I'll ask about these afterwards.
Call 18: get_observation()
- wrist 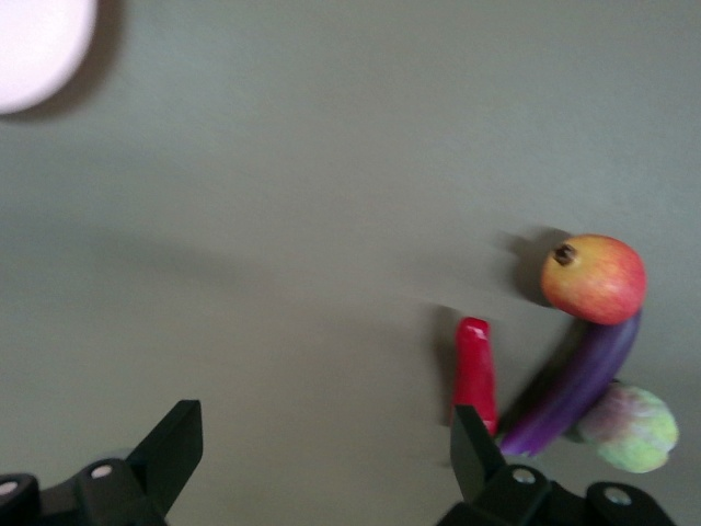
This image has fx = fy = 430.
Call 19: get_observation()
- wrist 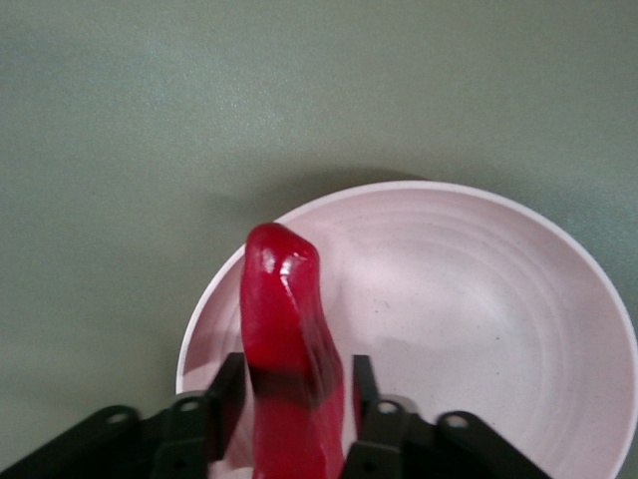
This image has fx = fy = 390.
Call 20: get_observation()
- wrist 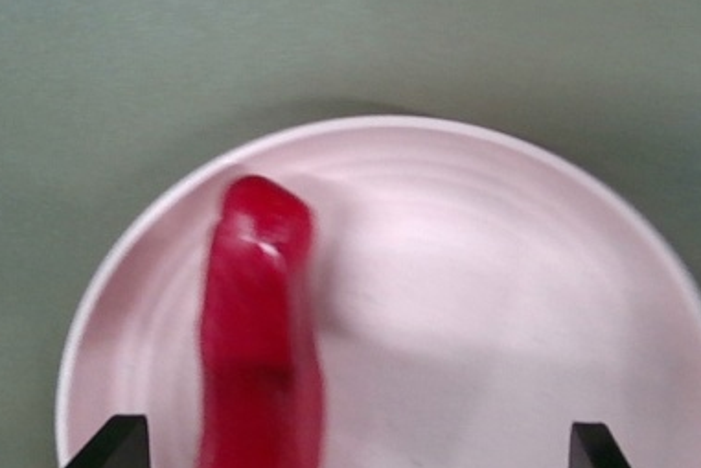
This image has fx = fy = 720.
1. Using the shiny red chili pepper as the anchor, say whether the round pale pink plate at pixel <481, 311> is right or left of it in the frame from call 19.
right
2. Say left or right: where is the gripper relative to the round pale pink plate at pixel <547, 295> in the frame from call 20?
left
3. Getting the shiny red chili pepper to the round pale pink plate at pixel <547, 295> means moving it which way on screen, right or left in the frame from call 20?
right
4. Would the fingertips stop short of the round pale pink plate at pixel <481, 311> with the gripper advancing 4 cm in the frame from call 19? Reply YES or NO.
NO
